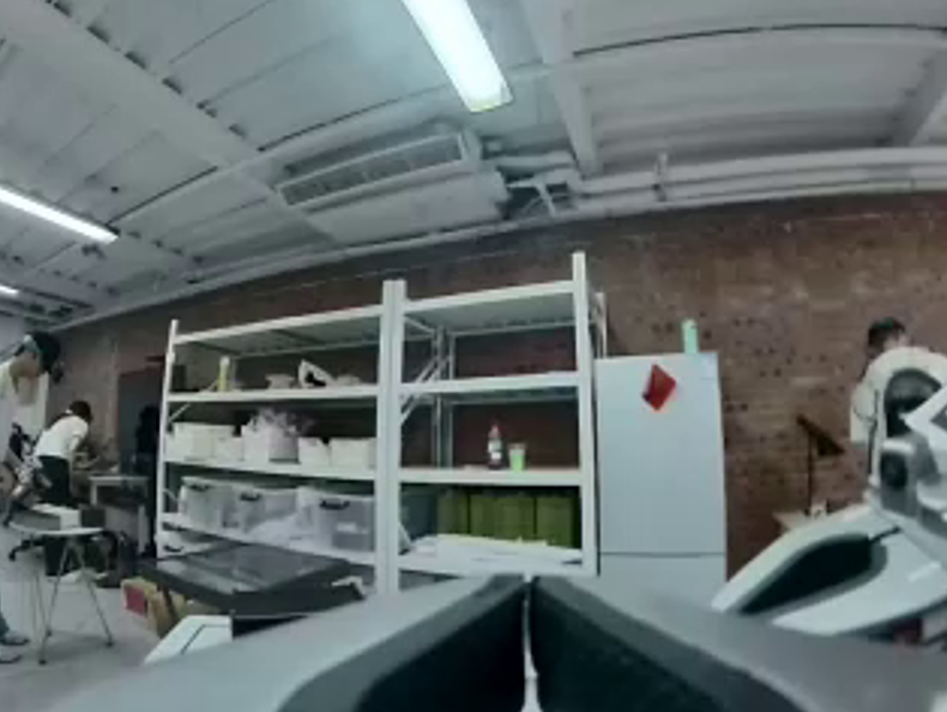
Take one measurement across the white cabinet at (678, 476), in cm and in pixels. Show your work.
Actual size ~ 53.0 cm
Edges: (599, 478), (726, 476)
Size in the image = sqrt((726 - 599)**2 + (478 - 476)**2) = 127 px
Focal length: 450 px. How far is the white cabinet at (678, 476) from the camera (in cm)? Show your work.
Depth = focal length * actual size / size in the image = 450 * 53.0 / 127 = 187.8 cm
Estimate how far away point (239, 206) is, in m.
3.158
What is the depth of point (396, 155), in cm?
233.3
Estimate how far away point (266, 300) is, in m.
3.538
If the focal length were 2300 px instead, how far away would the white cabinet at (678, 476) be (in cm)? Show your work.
Depth = focal length * actual size / size in the image = 2300 * 53.0 / 127 = 959.8 cm
